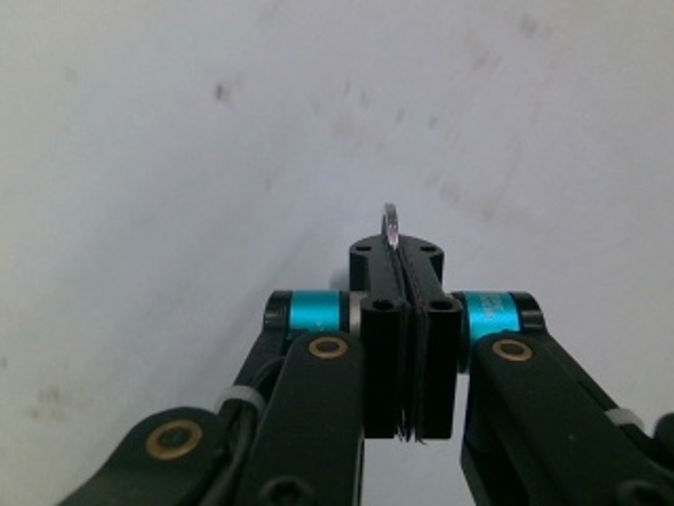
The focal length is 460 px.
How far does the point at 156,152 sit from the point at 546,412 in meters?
0.166

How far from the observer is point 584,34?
0.723ft

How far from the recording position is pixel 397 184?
188mm

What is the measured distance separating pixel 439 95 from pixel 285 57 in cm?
6.9

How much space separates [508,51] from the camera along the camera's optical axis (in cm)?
21.2

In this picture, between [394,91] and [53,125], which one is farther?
[394,91]

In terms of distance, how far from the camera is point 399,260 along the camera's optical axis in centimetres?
10.1

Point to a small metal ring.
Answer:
(388, 224)

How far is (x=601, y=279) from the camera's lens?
19.1cm

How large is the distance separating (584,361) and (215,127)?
0.176 m

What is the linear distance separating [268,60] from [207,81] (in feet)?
0.089

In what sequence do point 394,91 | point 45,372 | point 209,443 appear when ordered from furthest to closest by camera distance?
point 394,91 → point 45,372 → point 209,443

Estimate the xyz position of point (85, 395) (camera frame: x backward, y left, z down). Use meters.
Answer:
(-0.155, 0.085, 0.048)

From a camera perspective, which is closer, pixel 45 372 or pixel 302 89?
pixel 45 372

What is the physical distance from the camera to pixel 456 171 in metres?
0.193

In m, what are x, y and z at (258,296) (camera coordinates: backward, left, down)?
(-0.170, 0.029, 0.016)

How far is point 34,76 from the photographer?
179 mm

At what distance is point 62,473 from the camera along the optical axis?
5.85 inches
